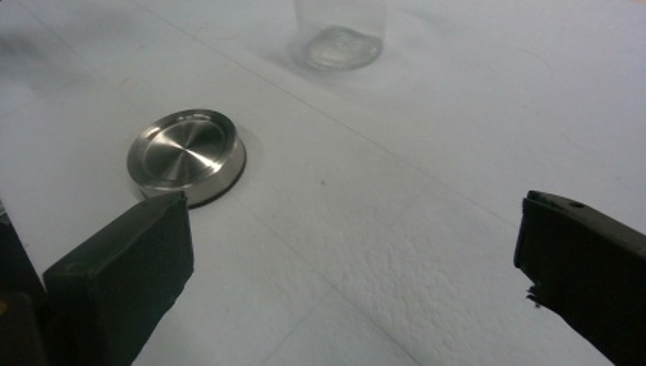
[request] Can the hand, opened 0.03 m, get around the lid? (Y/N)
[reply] N
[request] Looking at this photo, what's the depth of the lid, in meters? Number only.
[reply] 0.209
